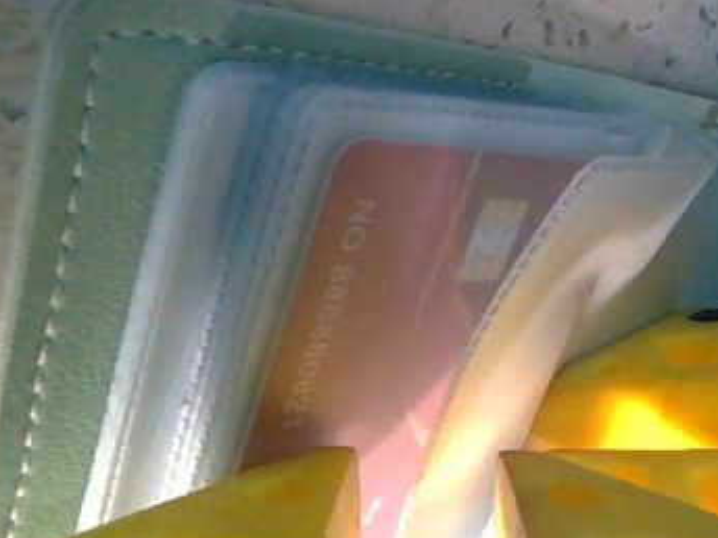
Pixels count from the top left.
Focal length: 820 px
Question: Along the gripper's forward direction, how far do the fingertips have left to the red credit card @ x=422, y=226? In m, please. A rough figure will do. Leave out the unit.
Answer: 0.01

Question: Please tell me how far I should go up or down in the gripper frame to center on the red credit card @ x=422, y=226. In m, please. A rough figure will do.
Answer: 0.03 up

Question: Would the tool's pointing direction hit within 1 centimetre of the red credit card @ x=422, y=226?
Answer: no

